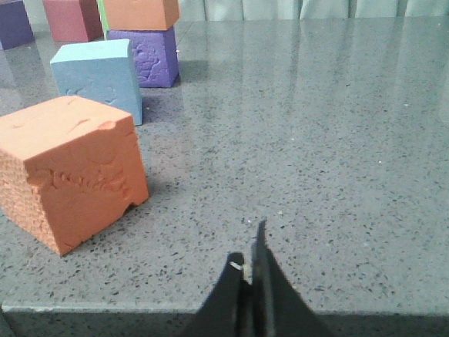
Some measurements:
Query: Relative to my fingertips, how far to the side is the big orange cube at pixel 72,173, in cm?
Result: left 9.0 cm
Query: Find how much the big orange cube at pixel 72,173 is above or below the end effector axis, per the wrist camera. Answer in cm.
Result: up 0.4 cm
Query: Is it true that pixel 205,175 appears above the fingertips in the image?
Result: yes
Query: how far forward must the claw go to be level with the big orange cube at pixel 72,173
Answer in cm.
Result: ~8.2 cm
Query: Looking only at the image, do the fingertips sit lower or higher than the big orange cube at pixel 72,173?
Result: lower
